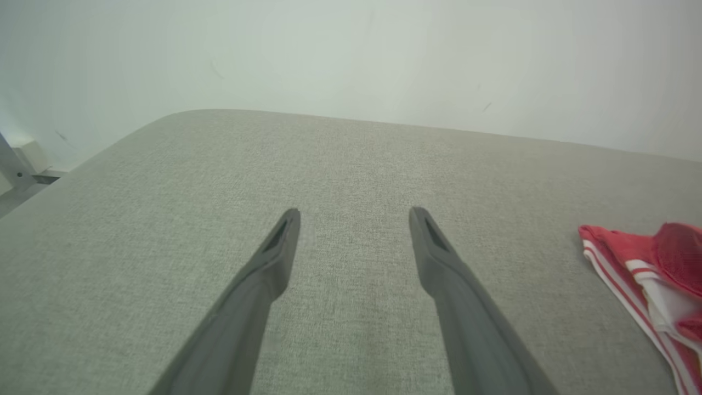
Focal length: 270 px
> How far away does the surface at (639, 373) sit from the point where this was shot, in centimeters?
Somewhere near 15 centimeters.
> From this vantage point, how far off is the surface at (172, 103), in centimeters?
The depth is 57 centimeters.
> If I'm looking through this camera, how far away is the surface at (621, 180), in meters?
Maybe 0.32 meters.
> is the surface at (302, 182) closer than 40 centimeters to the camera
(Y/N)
Y
